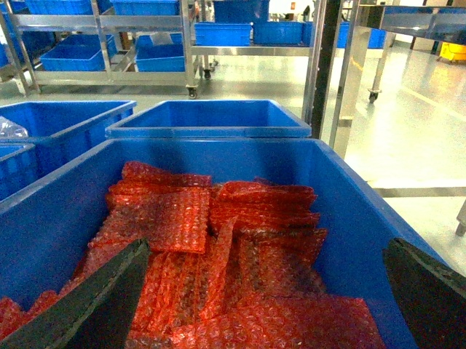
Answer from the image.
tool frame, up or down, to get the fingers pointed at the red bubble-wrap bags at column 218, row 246 down
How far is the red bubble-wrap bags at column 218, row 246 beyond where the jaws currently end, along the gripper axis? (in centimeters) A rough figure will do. 17 cm
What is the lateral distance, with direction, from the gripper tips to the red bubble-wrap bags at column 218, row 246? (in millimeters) left by 34 mm
